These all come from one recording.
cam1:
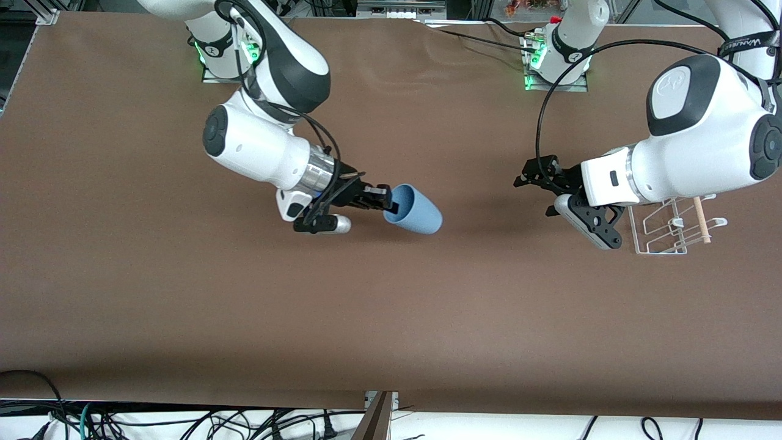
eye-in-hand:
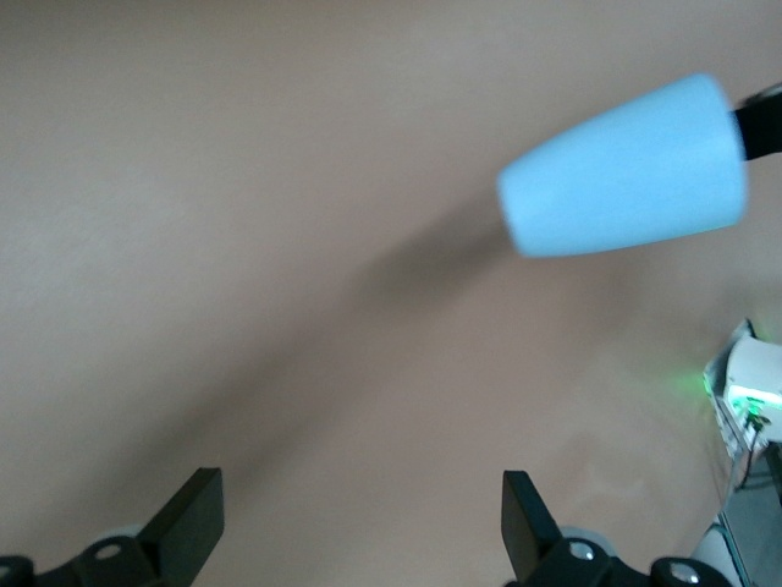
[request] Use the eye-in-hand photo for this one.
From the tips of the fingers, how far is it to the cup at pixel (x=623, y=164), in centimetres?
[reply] approximately 24.0 centimeters
